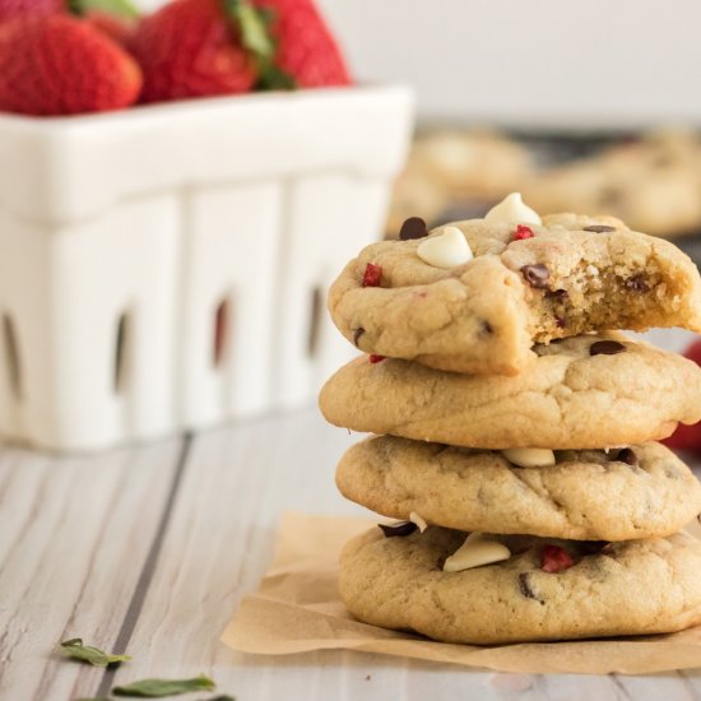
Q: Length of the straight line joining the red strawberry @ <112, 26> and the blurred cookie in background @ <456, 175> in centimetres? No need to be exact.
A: 30 cm
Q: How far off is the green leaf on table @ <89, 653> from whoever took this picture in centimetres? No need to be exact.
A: 46 cm
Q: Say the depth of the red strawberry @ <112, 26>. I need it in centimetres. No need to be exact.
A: 61 cm
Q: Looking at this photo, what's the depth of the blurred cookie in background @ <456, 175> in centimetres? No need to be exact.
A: 89 cm
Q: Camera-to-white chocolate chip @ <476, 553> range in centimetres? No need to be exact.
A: 46 cm
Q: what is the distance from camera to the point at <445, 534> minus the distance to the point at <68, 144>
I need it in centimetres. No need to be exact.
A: -8 cm
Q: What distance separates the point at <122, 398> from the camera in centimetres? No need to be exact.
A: 61 cm
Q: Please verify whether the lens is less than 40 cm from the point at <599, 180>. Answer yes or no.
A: no
